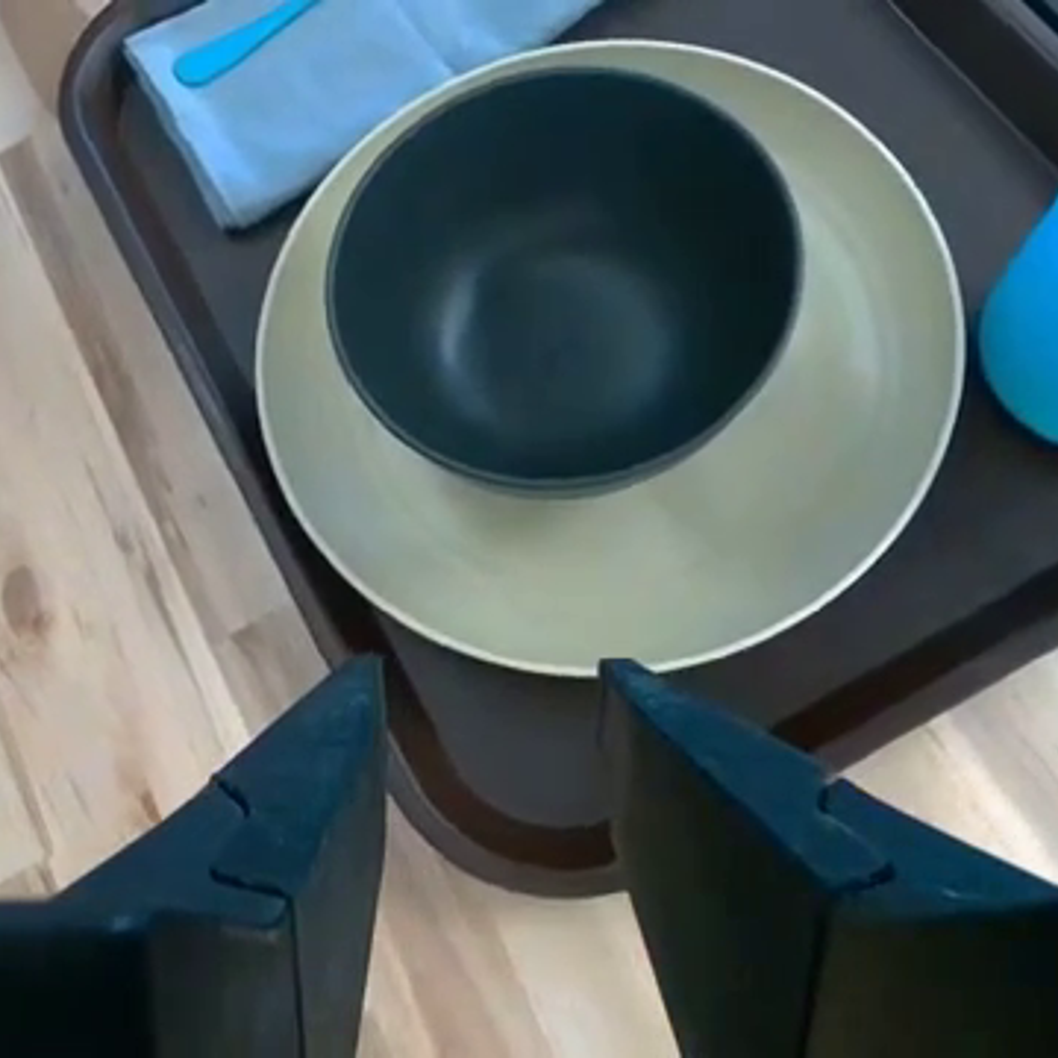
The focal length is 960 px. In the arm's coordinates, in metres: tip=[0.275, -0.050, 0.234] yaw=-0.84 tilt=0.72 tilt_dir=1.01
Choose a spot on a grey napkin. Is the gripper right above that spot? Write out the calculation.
Grey napkin: pixel (263, 127)
Going straight down, the gripper lands at: (609, 807)
Error right in the image ≈ -0.133 m
Error up in the image ≈ 0.292 m
Image right, in the arm's axes = (cos(yaw), sin(yaw)) = (cos(-0.84), sin(-0.84)) = (0.667, -0.745)
Image up, in the arm's axes = (-sin(yaw), cos(yaw)) = (0.745, 0.667)
Move = error right × image right + error up × image up = -0.133 × (0.667, -0.745) + 0.292 × (0.745, 0.667) = (0.129, 0.294) m
Target = tip + move = (0.275, -0.050) + (0.129, 0.294) = (0.404, 0.244) m
Distance to move = √(0.129² + 0.294²) = 0.321 m
Lined up (within 0.02 m)? 0.321 ≥ 0.02, so no
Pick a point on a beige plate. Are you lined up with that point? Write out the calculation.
Beige plate: pixel (662, 571)
Going straight down, the gripper lands at: (609, 807)
Error right in the image ≈ 0.024 m
Error up in the image ≈ 0.081 m
Image right, in the arm's axes = (cos(yaw), sin(yaw)) = (cos(-0.84), sin(-0.84)) = (0.667, -0.745)
Image up, in the arm's axes = (-sin(yaw), cos(yaw)) = (0.745, 0.667)
Move = error right × image right + error up × image up = 0.024 × (0.667, -0.745) + 0.081 × (0.745, 0.667) = (0.076, 0.036) m
Target = tip + move = (0.275, -0.050) + (0.076, 0.036) = (0.351, -0.014) m
Distance to move = √(0.076² + 0.036²) = 0.084 m
Lined up (within 0.02 m)? 0.084 ≥ 0.02, so no
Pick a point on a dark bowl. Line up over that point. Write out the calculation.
Dark bowl: pixel (562, 277)
Going straight down, the gripper lands at: (609, 807)
Error right in the image ≈ -0.005 m
Error up in the image ≈ 0.190 m
Image right, in the arm's axes = (cos(yaw), sin(yaw)) = (cos(-0.84), sin(-0.84)) = (0.667, -0.745)
Image up, in the arm's axes = (-sin(yaw), cos(yaw)) = (0.745, 0.667)
Move = error right × image right + error up × image up = -0.005 × (0.667, -0.745) + 0.190 × (0.745, 0.667) = (0.138, 0.130) m
Target = tip + move = (0.275, -0.050) + (0.138, 0.130) = (0.413, 0.080) m
Distance to move = √(0.138² + 0.130²) = 0.190 m
Lined up already (within 0.02 m)? 0.190 ≥ 0.02, so no
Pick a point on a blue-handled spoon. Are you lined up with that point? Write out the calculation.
Blue-handled spoon: pixel (224, 54)
Going straight down, the gripper lands at: (609, 807)
Error right in the image ≈ -0.153 m
Error up in the image ≈ 0.334 m
Image right, in the arm's axes = (cos(yaw), sin(yaw)) = (cos(-0.84), sin(-0.84)) = (0.667, -0.745)
Image up, in the arm's axes = (-sin(yaw), cos(yaw)) = (0.745, 0.667)
Move = error right × image right + error up × image up = -0.153 × (0.667, -0.745) + 0.334 × (0.745, 0.667) = (0.147, 0.337) m
Target = tip + move = (0.275, -0.050) + (0.147, 0.337) = (0.422, 0.287) m
Distance to move = √(0.147² + 0.337²) = 0.368 m
Lined up (within 0.02 m)? 0.368 ≥ 0.02, so no
